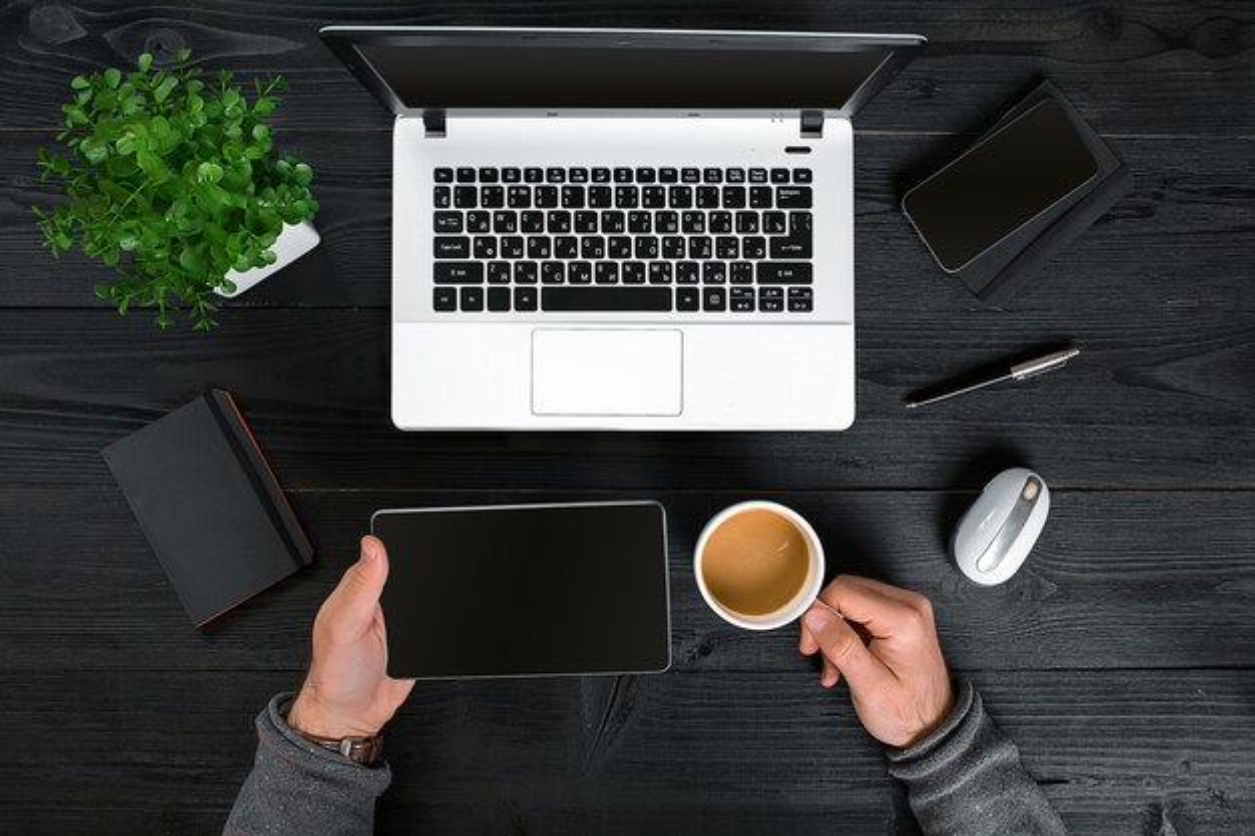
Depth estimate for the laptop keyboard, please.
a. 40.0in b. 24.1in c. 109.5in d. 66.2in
a.
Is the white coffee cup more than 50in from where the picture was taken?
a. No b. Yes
a.
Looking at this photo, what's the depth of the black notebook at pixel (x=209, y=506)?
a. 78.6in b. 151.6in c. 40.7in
c.
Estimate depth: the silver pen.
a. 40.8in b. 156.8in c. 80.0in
a.
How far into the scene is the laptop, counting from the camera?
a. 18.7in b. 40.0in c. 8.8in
b.
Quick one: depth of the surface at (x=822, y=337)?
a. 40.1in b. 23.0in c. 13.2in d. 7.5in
a.
